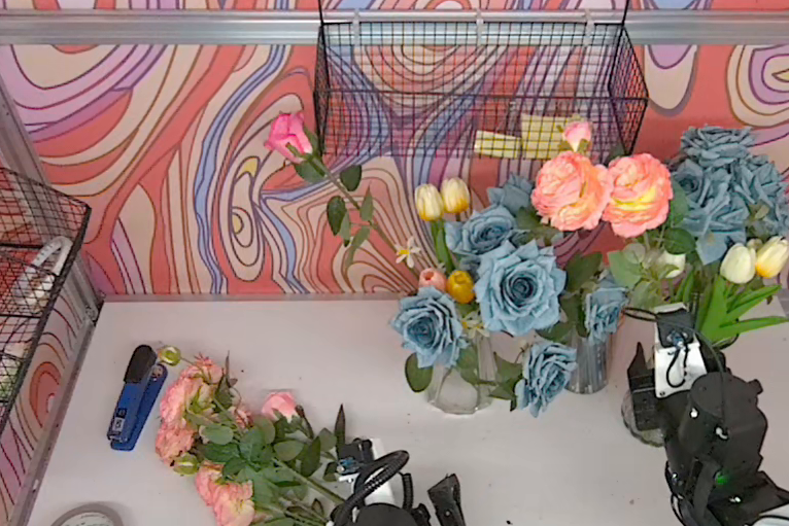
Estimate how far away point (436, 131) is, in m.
1.058
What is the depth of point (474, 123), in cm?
104.4
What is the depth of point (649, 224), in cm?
71.9
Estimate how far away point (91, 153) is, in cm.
105.9
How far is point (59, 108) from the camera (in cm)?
100.0
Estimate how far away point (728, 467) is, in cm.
66.7
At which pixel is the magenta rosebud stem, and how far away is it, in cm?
(288, 132), 83.4 cm
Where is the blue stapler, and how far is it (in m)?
(144, 376), 1.082 m
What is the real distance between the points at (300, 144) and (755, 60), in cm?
60.5
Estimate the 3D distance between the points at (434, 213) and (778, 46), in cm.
49.2
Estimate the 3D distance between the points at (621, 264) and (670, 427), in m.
0.177
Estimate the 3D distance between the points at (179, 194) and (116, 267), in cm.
19.2
